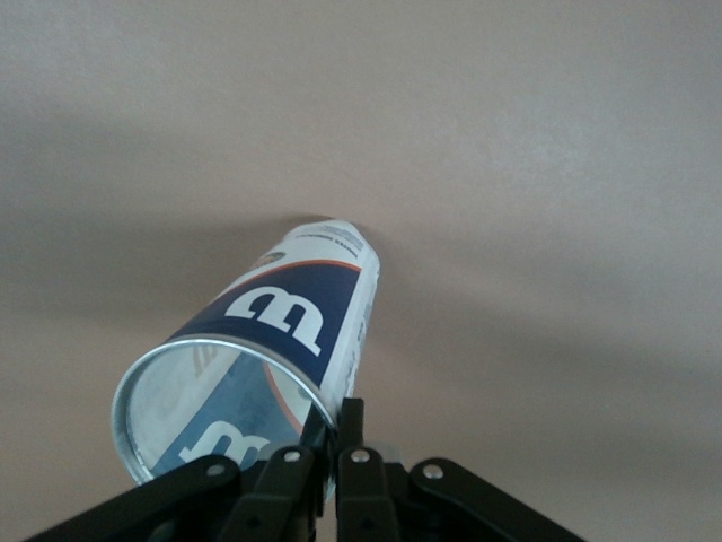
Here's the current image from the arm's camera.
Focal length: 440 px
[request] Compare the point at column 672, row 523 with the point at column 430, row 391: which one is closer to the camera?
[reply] the point at column 430, row 391
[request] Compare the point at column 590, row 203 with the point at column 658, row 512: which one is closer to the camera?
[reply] the point at column 590, row 203
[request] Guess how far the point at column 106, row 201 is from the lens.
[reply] 30.9 cm
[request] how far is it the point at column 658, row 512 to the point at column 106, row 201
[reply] 59.7 cm
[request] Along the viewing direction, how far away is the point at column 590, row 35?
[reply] 31.3 cm
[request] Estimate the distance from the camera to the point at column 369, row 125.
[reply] 31.5 cm
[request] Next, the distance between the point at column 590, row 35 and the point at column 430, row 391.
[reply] 30.3 cm
